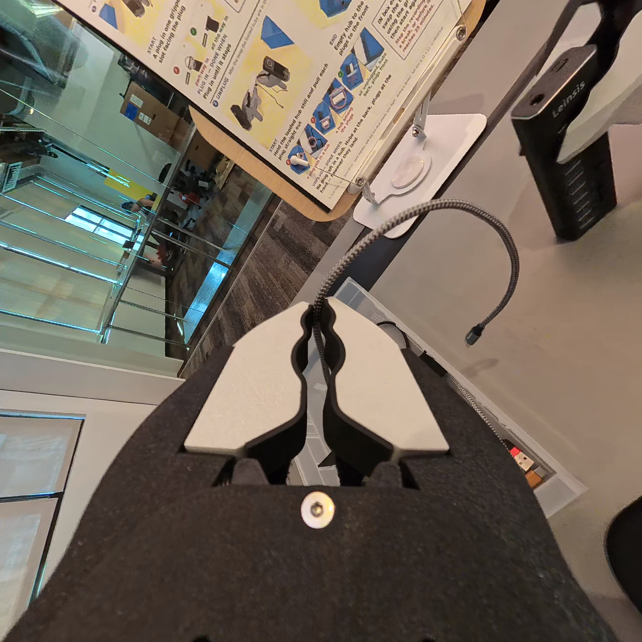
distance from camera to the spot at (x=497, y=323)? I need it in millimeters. Roughly 316 mm
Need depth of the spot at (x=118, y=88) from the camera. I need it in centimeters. Roughly 443.4 cm
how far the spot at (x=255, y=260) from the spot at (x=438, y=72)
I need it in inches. Roughly 98.9 in
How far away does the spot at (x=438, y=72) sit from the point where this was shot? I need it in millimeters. Roughly 320 mm
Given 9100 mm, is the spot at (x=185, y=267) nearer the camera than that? Yes
